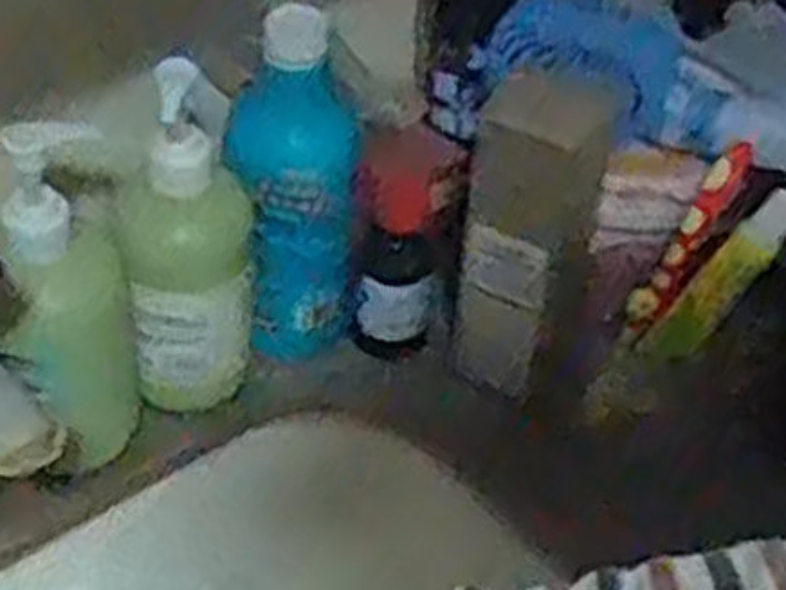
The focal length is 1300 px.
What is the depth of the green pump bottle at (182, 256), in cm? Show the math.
Edges: (185, 57), (182, 414)
Actual size: about 17.0 cm
Size in the image = sqrt((185 - 182)^2 + (414 - 57)^2) = 357 px
Distance = focal length * actual size / size in the image = 1300 * 17.0 / 357 = 61.9 cm
